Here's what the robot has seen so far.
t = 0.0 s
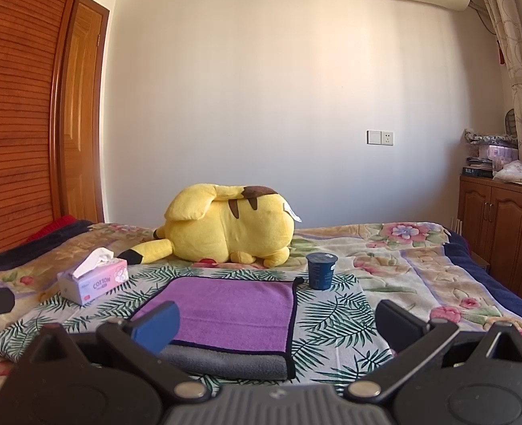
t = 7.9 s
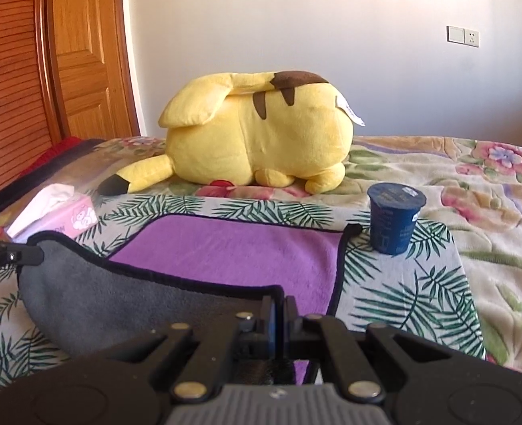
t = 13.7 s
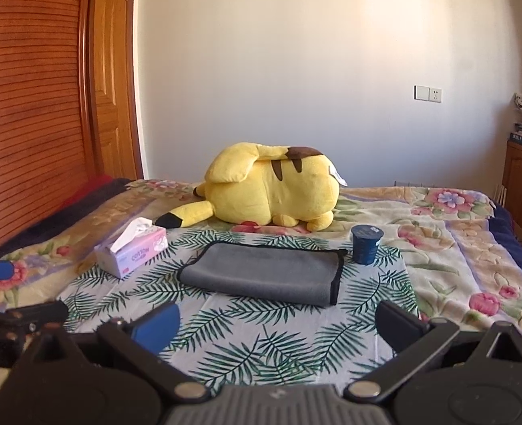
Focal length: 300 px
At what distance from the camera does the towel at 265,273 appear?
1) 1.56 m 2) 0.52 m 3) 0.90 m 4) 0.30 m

2

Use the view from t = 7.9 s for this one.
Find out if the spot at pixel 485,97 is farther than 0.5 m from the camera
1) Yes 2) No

1

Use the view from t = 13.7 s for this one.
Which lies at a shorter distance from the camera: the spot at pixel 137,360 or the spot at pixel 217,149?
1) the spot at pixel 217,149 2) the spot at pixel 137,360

2

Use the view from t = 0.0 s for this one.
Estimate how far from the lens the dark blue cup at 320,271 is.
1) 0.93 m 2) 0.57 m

2

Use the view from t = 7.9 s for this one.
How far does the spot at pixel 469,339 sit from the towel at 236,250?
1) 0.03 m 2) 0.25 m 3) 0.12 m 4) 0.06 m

2

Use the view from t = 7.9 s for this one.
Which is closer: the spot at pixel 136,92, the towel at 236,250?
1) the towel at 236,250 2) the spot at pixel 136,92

1

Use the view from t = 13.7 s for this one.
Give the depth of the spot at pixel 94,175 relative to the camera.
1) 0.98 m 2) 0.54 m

1

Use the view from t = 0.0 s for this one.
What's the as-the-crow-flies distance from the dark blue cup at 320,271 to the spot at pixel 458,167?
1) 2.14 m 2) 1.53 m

2

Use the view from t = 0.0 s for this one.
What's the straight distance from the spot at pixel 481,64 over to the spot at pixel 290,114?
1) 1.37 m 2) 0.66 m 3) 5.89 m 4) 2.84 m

1

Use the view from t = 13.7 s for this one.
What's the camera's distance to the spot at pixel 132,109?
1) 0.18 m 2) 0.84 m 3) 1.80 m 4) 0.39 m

3

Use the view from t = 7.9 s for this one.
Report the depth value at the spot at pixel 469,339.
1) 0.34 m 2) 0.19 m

2

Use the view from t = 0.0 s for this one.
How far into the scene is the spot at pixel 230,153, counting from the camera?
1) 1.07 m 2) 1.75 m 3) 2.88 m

2

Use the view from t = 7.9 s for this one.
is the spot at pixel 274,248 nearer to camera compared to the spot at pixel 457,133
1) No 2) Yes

2

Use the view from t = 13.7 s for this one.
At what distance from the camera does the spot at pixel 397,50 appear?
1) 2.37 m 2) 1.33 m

2

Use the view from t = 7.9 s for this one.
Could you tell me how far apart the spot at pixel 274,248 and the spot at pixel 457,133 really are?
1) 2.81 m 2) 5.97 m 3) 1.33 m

3

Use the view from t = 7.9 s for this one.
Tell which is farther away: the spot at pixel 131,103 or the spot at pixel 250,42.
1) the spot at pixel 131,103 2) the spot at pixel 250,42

1

